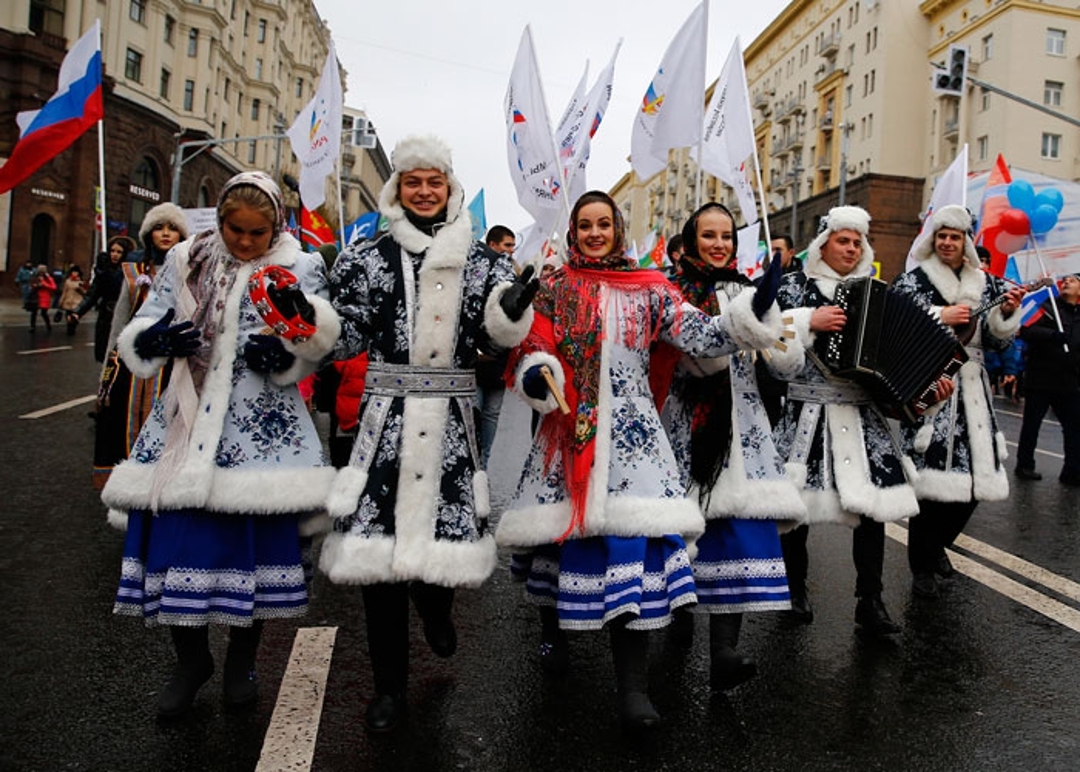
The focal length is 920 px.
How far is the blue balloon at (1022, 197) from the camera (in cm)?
758.2
